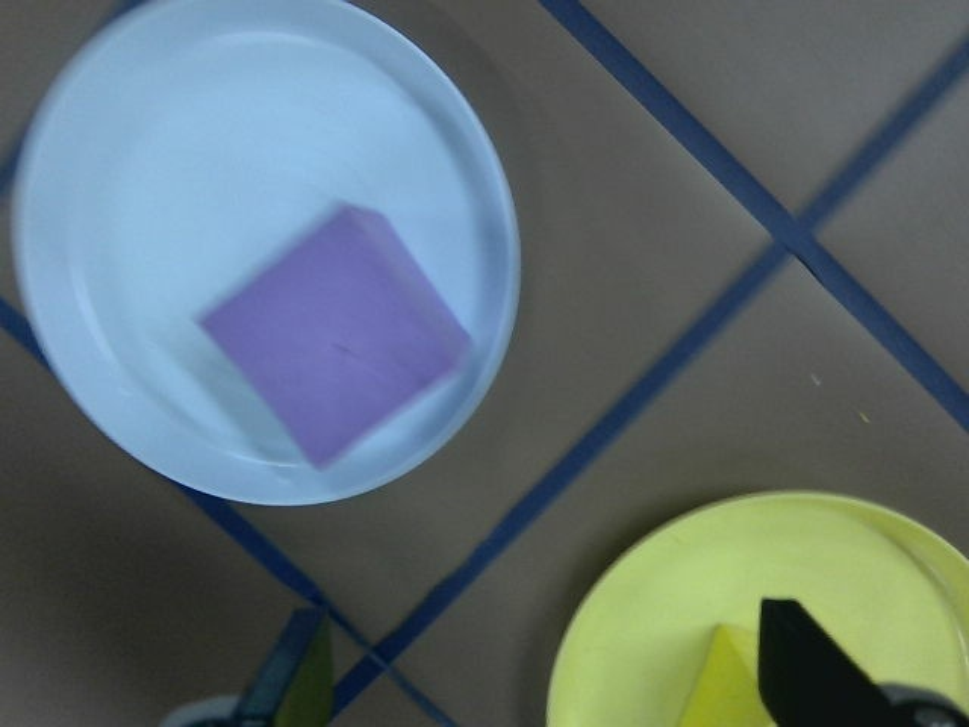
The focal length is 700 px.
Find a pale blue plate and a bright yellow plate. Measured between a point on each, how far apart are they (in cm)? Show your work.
Pale blue plate: at (138, 137), depth ≈ 27.1 cm
Bright yellow plate: at (689, 583), depth ≈ 28.9 cm
Offset across the image ≈ 28.3 cm
Depth offset = 28.9 - 27.1 = 1.8 cm
Total distance = √(offset across the image² + depth offset²) = √(28.3² + 1.8²) = 28.4 cm
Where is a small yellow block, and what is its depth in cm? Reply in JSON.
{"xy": [724, 677], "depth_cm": 27.9}
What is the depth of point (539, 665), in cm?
30.0
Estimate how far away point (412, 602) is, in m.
0.299
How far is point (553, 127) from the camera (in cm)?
27.1
